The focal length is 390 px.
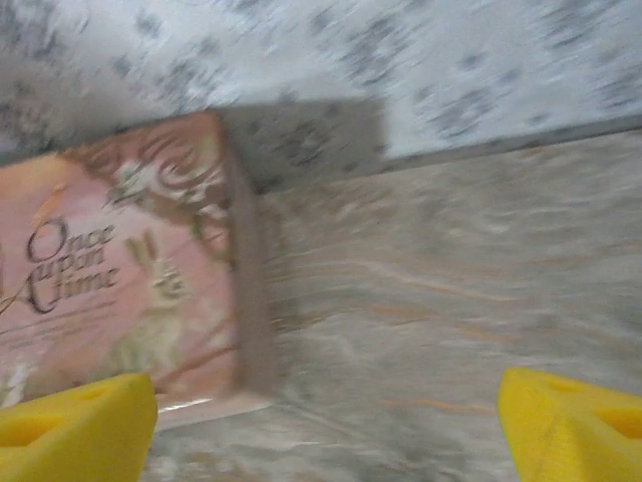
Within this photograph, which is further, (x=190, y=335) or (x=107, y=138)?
(x=107, y=138)

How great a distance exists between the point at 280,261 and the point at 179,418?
0.132 meters

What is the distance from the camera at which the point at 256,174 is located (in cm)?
31.7

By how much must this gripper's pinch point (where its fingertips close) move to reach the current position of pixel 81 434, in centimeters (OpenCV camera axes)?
(-4.3, -0.2, -2.6)

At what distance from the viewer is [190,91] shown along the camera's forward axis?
24.3cm

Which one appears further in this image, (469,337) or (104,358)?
(469,337)

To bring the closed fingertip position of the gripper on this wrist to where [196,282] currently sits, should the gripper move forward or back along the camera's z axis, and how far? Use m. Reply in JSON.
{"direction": "forward", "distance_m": 0.105}

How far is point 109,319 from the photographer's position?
19.7 centimetres

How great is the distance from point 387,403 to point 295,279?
10.3 centimetres

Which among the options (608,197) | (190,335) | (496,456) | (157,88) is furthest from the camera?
(608,197)

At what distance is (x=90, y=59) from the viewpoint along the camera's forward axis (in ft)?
0.719

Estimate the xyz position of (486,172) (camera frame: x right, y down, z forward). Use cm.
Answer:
(12.3, -5.2, 29.4)

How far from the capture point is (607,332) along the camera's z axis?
0.759 ft

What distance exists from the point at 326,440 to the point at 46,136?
271mm

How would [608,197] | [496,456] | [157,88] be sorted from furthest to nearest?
[608,197], [157,88], [496,456]

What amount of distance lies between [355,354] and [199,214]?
13.0 cm

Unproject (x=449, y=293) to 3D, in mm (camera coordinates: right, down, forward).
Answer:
(84, 35, 259)

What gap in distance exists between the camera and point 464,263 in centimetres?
26.6

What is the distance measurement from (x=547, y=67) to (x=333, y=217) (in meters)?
0.172

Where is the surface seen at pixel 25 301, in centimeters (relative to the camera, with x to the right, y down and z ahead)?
(-16.2, 3.3, 21.2)

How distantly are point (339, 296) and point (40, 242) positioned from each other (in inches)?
7.34

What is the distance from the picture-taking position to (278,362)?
259 mm

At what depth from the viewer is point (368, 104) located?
264 mm

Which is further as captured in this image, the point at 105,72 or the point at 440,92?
the point at 440,92

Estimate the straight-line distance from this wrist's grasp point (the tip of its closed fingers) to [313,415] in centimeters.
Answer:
16.4

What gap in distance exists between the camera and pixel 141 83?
235 mm

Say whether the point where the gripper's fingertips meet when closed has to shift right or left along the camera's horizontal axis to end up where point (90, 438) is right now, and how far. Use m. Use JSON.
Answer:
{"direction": "left", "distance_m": 0.043}
